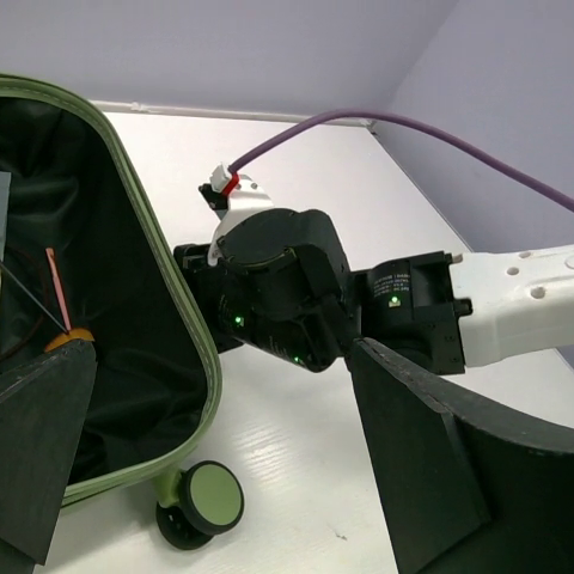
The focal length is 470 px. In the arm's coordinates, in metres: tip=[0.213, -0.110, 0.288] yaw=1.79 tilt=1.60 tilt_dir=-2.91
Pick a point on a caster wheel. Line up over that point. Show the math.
Caster wheel: pixel (179, 532)
Going straight down, the gripper lands at: (101, 544)
Error right in the image ~ 0.056 m
Error up in the image ~ 0.008 m
Image right, in the arm's axes = (cos(yaw), sin(yaw)) = (cos(1.79), sin(1.79)) = (-0.217, 0.976)
Image up, in the arm's axes = (-sin(yaw), cos(yaw)) = (-0.976, -0.217)
Move = error right * image right + error up * image up = 0.056 * (-0.217, 0.976) + 0.008 * (-0.976, -0.217) = (-0.020, 0.053) m
Target = tip + move = (0.213, -0.110) + (-0.020, 0.053) = (0.193, -0.057) m
Length of the move = sqrt((-0.020)**2 + 0.053**2) = 0.057 m
Lined up already (within 0.02 m)? 0.057 >= 0.02, so no
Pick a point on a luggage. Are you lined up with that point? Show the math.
Luggage: pixel (78, 202)
Going straight down, the gripper lands at: (101, 544)
Error right in the image ~ -0.091 m
Error up in the image ~ 0.324 m
Image right, in the arm's axes = (cos(yaw), sin(yaw)) = (cos(1.79), sin(1.79)) = (-0.217, 0.976)
Image up, in the arm's axes = (-sin(yaw), cos(yaw)) = (-0.976, -0.217)
Move = error right * image right + error up * image up = -0.091 * (-0.217, 0.976) + 0.324 * (-0.976, -0.217) = (-0.296, -0.159) m
Target = tip + move = (0.213, -0.110) + (-0.296, -0.159) = (-0.083, -0.269) m
Length of the move = sqrt((-0.296)**2 + (-0.159)**2) = 0.336 m
Lined up (within 0.02 m)? 0.336 >= 0.02, so no
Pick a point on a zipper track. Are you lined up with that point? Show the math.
Zipper track: pixel (54, 95)
Going straight down, the gripper lands at: (101, 544)
Error right in the image ~ -0.136 m
Error up in the image ~ 0.387 m
Image right, in the arm's axes = (cos(yaw), sin(yaw)) = (cos(1.79), sin(1.79)) = (-0.217, 0.976)
Image up, in the arm's axes = (-sin(yaw), cos(yaw)) = (-0.976, -0.217)
Move = error right * image right + error up * image up = -0.136 * (-0.217, 0.976) + 0.387 * (-0.976, -0.217) = (-0.348, -0.217) m
Target = tip + move = (0.213, -0.110) + (-0.348, -0.217) = (-0.135, -0.327) m
Length of the move = sqrt((-0.348)**2 + (-0.217)**2) = 0.410 m
Lined up (within 0.02 m)? 0.410 >= 0.02, so no
